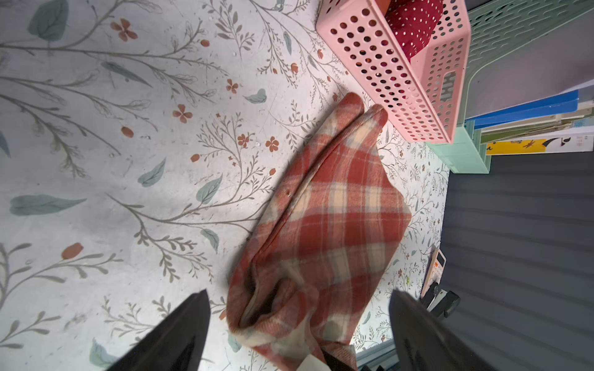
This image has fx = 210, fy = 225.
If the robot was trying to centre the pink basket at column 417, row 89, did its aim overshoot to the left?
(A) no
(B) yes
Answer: B
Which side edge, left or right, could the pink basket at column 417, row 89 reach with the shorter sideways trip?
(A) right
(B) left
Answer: A
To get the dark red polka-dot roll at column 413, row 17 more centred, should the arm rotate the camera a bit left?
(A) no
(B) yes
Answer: A
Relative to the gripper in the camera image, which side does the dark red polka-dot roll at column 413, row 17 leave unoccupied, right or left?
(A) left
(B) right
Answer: A
